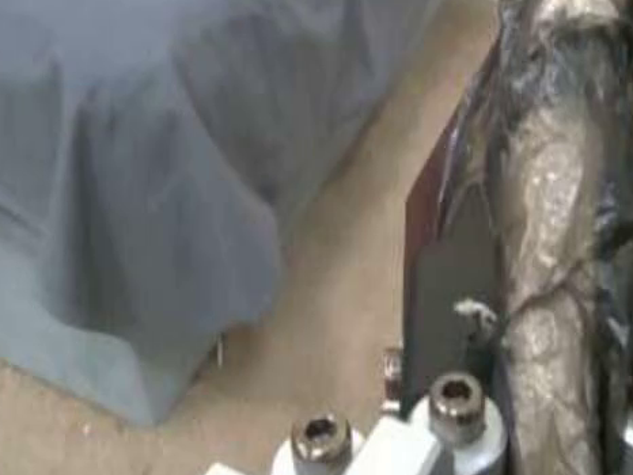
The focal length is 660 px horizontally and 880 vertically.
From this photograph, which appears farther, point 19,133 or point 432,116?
point 432,116

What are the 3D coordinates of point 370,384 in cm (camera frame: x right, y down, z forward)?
(5.3, 10.4, 62.3)

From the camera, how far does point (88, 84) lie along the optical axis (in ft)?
1.353

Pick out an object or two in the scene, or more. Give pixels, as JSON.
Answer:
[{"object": "dark liner bag", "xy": [568, 193]}]

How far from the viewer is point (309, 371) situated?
63.8 centimetres

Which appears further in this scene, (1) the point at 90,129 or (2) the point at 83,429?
(2) the point at 83,429

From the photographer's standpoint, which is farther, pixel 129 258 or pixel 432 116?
pixel 432 116

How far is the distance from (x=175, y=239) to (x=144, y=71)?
0.283 ft

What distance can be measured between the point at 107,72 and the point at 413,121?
539 mm

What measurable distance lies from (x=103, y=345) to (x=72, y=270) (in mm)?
125

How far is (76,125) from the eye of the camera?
0.415m

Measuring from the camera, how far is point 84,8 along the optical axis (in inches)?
17.05

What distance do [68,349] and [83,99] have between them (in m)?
0.233

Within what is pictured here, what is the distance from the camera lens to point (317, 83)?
59.3 cm

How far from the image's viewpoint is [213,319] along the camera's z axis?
1.603 feet

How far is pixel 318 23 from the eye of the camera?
22.79 inches

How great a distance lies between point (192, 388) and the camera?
2.079ft

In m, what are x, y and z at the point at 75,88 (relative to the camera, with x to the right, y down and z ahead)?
(-0.136, -0.064, 0.413)
